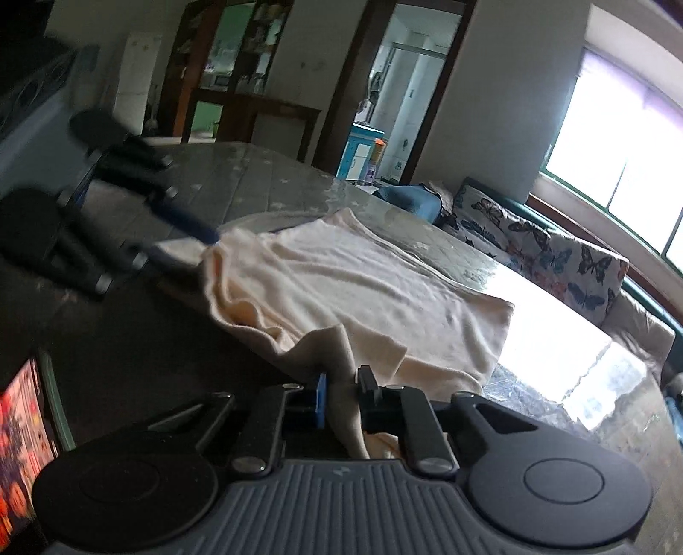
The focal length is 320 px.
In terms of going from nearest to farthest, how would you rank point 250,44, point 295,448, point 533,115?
1. point 295,448
2. point 533,115
3. point 250,44

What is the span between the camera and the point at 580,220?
1945 mm

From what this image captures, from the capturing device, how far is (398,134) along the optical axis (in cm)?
428.4

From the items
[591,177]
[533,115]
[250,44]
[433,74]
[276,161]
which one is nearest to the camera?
[276,161]

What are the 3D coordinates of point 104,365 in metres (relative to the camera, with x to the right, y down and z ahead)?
(-0.146, 0.042, 0.152)

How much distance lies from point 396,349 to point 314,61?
289.5cm

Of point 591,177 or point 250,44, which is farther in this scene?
point 250,44

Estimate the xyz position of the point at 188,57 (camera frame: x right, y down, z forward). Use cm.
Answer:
(-222.4, -346.9, 319.1)

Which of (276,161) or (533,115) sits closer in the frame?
(276,161)

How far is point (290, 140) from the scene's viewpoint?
2.522 m

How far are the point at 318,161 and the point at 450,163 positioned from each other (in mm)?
1152

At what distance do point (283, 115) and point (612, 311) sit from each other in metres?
2.597

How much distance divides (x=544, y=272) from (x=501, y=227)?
0.355m

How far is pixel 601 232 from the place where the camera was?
1.858m

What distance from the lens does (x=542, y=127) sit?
1.502m

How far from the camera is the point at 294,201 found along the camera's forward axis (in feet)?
1.590

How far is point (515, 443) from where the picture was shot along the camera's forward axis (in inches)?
2.31

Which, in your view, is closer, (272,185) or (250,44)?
(272,185)

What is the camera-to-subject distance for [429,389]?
18.5cm

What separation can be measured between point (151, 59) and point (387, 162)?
3762 mm

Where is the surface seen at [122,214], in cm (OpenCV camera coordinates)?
(-25.7, -9.7, 29.7)

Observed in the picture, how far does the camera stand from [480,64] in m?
1.541

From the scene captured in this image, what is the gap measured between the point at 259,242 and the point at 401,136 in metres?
4.803
